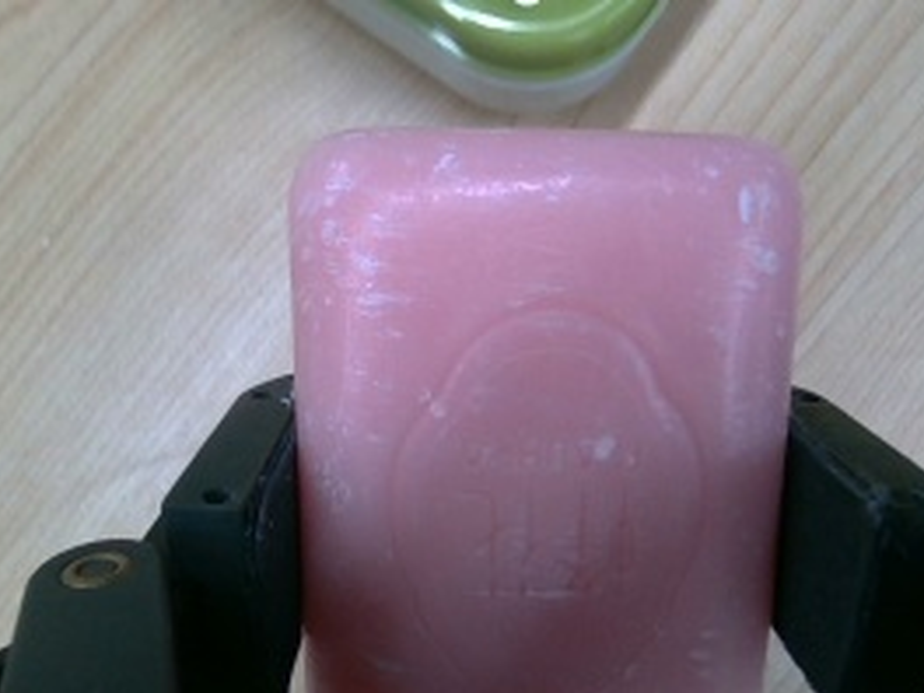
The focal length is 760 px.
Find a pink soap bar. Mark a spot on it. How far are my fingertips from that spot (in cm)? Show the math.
Where the fingertips would meet: at (513, 470), depth ~ 11.4 cm
Pink soap bar: at (544, 271), depth ~ 7.0 cm
Ahead = object depth - fingertip depth = 7.0 - 11.4 = -4.4 cm
Right of the fingertips ~ -0.1 cm
Down from the fingertips ~ -2.1 cm
Total distance = sqrt(ahead**2 + right**2 + down**2) = sqrt((-4.4)**2 + (-0.1)**2 + (-2.1)**2) = 4.9 cm
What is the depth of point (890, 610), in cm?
7.0
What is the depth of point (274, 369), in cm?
16.1
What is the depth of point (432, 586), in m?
0.076
